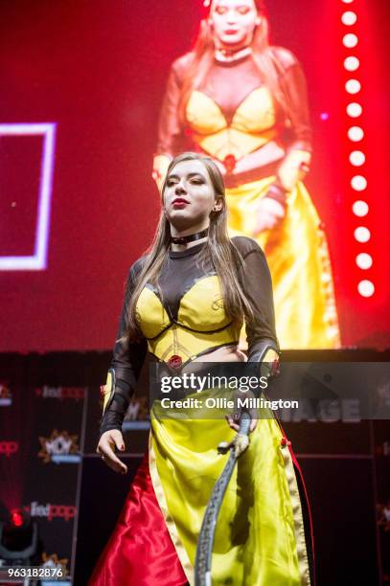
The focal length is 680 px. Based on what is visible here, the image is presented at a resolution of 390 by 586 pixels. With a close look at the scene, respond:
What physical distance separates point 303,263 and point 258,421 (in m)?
1.53

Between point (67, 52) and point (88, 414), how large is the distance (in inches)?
76.6

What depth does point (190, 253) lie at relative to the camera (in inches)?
76.5

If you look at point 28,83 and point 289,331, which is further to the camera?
point 28,83

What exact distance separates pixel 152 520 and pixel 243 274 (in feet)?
2.23

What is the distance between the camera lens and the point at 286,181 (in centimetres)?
319

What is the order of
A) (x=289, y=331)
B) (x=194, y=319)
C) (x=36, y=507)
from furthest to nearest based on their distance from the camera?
(x=36, y=507)
(x=289, y=331)
(x=194, y=319)

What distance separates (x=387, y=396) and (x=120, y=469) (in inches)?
56.7

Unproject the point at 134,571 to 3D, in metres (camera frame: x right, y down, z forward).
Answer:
(-0.14, 0.66, 1.62)

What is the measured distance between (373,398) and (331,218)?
85cm

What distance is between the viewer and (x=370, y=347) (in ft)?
9.71

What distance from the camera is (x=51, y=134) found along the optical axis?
3.49 meters

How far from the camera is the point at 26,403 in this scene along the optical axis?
3.77 metres

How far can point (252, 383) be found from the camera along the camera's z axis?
169cm

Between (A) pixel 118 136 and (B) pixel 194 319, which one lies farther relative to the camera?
(A) pixel 118 136

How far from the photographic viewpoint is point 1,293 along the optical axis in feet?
10.8

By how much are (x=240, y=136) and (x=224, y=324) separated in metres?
1.67

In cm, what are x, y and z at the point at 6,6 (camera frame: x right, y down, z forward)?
(-106, -161, 383)

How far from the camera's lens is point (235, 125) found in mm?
3291

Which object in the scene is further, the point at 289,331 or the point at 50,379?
the point at 50,379

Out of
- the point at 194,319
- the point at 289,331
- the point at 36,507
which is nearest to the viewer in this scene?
the point at 194,319

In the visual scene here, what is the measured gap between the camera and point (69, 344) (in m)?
3.16

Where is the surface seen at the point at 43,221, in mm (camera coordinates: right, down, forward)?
(-746, -352, 3365)
